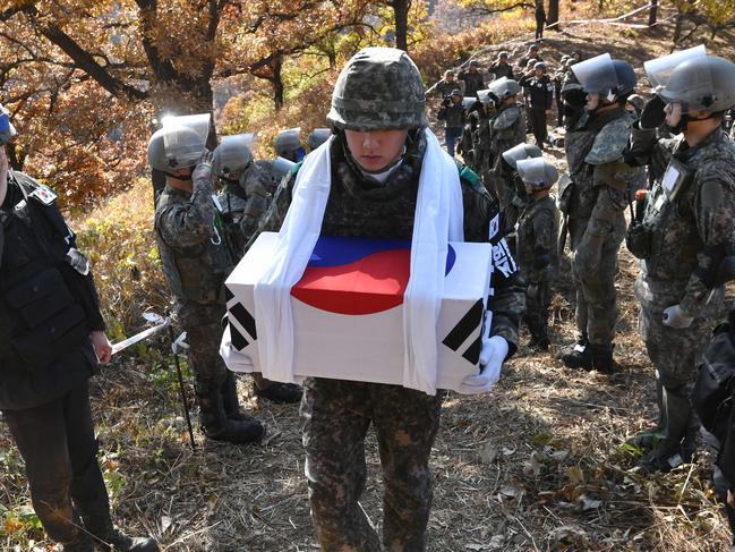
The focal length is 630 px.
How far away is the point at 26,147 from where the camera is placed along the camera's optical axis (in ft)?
53.3

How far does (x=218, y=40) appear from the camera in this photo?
38.2ft

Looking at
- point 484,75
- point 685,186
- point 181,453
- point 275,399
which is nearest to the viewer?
point 685,186

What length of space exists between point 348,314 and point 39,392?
1.53 meters

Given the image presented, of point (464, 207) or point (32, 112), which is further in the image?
point (32, 112)

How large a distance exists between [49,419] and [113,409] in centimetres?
190

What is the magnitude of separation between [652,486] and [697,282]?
1.13m

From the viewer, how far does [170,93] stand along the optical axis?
10.9 metres

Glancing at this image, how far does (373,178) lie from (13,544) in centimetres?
273

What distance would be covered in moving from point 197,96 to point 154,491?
9.10m

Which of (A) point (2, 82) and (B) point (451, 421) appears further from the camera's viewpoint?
(A) point (2, 82)

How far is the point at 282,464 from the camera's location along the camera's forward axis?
13.4 feet

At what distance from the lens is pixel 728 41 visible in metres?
24.0

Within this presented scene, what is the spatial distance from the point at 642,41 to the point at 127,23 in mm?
19517

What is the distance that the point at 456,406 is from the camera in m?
4.65

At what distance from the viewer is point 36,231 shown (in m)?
2.79

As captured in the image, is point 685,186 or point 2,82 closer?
point 685,186

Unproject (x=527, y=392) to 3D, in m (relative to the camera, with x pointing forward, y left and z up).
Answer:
(4.76, -1.20, -0.88)

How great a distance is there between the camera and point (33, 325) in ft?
8.88

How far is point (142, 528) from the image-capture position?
11.6ft

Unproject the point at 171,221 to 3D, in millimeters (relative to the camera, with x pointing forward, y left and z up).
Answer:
(3703, 1148, 319)

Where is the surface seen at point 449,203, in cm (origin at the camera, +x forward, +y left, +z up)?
(235, -30, 27)

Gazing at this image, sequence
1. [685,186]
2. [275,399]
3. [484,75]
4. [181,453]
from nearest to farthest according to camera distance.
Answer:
1. [685,186]
2. [181,453]
3. [275,399]
4. [484,75]
